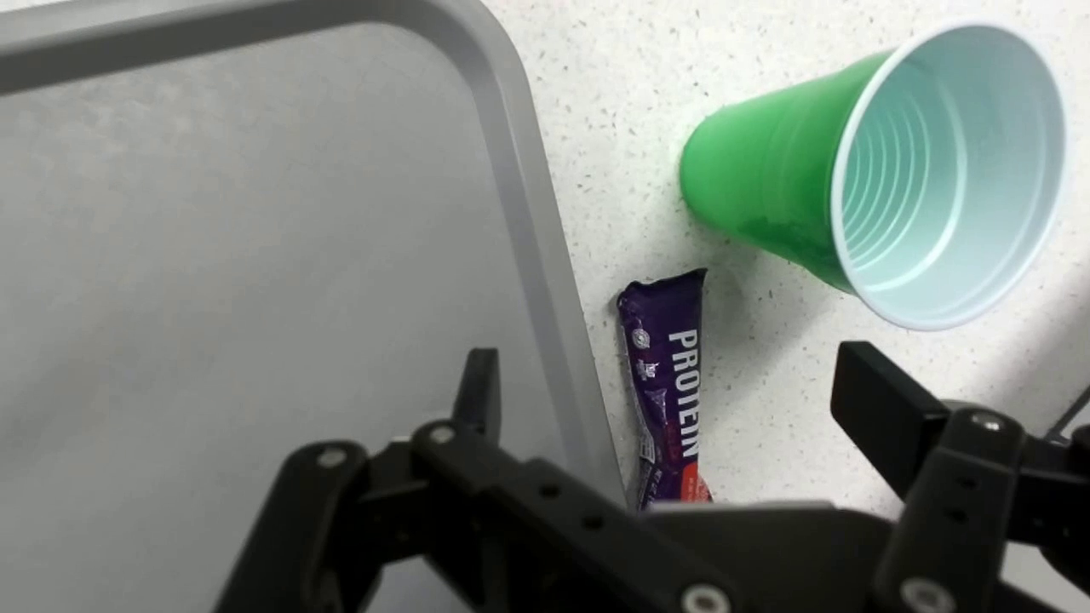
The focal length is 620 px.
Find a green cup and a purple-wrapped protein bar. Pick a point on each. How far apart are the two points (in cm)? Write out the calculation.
Green cup: pixel (880, 171), depth ≈ 25.4 cm
Purple-wrapped protein bar: pixel (656, 305), depth ≈ 27.8 cm
Gap in the image plane ≈ 10.3 cm
Depth gap = 27.8 - 25.4 = 2.4 cm
Straight-line distance = sqrt(gap in the image plane^2 + depth gap^2) = sqrt(10.3^2 + 2.4^2) = 10.6 cm
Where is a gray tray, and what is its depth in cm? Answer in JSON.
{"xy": [282, 235], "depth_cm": 24.0}
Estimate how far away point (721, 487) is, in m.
0.337
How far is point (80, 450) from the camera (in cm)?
23.5
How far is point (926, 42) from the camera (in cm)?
17.8
